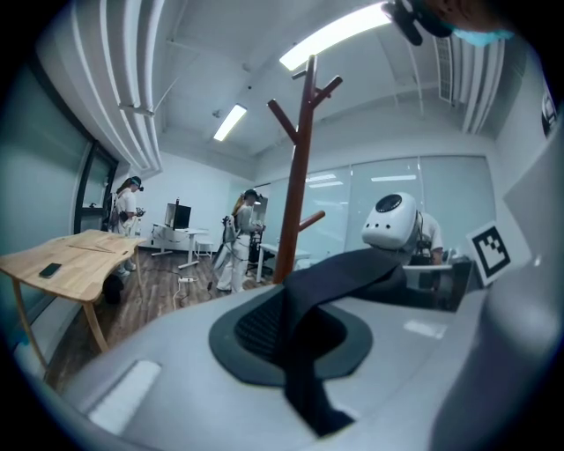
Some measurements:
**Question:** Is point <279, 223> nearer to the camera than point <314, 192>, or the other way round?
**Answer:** point <314, 192>

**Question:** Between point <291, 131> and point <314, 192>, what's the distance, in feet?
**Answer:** 8.6

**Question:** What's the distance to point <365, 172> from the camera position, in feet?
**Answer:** 6.6

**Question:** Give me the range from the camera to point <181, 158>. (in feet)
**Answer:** 9.6

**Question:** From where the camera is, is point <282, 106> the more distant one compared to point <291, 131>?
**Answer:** yep

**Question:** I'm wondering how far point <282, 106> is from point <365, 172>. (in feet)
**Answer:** 6.7

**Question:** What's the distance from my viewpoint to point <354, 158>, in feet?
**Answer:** 7.2

